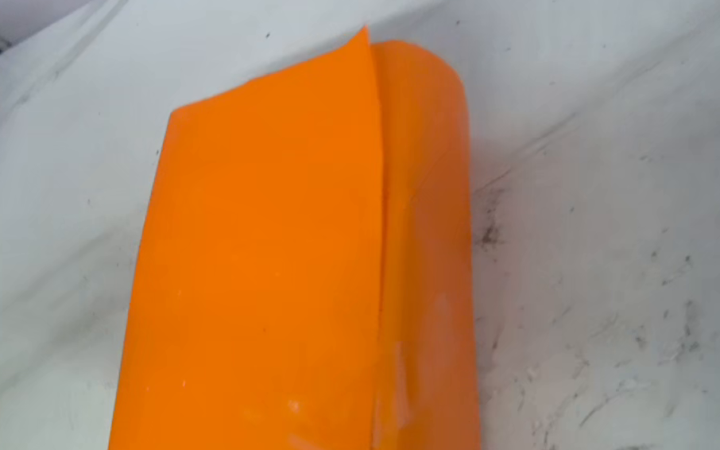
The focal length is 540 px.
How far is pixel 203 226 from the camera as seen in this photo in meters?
0.218

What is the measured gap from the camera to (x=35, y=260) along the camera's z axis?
418mm

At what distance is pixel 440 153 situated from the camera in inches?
8.32

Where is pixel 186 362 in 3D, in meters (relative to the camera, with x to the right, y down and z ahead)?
(-0.068, 0.050, 0.198)

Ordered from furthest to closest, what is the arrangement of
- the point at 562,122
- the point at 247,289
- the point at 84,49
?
the point at 84,49 > the point at 562,122 > the point at 247,289

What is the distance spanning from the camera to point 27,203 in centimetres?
45.5

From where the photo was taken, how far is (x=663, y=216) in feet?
0.743

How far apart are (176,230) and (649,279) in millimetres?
180

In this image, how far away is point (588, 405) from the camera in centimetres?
21.6

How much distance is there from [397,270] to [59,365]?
30.6 centimetres

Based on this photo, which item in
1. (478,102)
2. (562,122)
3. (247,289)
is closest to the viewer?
(247,289)

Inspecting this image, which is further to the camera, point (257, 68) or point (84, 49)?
point (84, 49)

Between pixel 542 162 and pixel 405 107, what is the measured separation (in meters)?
0.081

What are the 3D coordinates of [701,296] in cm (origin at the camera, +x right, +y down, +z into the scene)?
(10.8, 2.3, 21.4)

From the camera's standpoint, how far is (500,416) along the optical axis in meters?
0.226

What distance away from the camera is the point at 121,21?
467 mm

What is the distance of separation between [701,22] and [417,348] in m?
0.164

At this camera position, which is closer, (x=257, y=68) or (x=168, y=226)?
(x=168, y=226)

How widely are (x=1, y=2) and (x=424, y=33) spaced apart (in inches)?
21.48

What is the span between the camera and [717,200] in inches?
8.74

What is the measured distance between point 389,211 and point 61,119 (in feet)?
1.382

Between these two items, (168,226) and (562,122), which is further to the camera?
(562,122)

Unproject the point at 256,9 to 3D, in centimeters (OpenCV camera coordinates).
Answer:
(-7.5, -14.2, 37.5)
